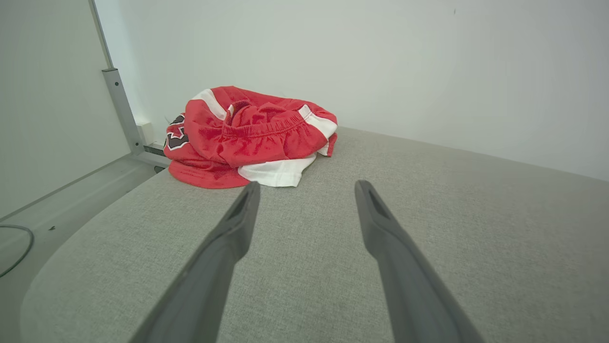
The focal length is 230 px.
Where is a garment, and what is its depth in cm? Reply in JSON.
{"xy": [248, 136], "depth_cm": 31.6}
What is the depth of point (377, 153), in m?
0.390
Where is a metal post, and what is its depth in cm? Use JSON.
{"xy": [121, 112], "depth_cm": 79.2}
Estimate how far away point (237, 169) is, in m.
0.318
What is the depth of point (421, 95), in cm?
58.6
